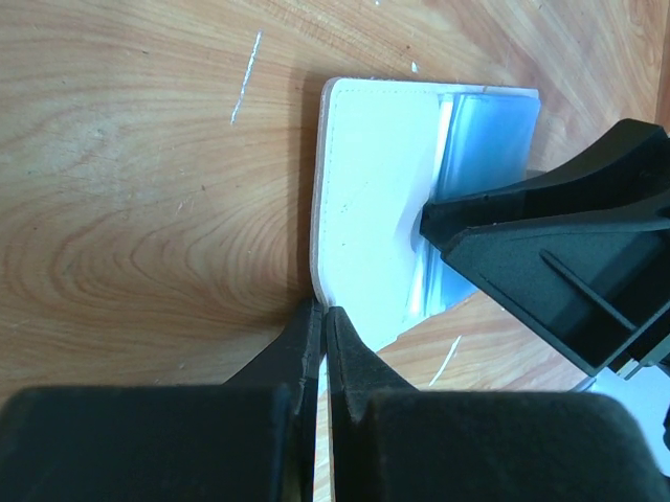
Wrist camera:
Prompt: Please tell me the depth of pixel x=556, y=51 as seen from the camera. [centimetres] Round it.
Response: 24 centimeters

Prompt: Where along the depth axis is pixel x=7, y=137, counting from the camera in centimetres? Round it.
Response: 8 centimeters

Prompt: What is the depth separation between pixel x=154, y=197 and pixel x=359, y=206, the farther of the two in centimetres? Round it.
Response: 5 centimeters

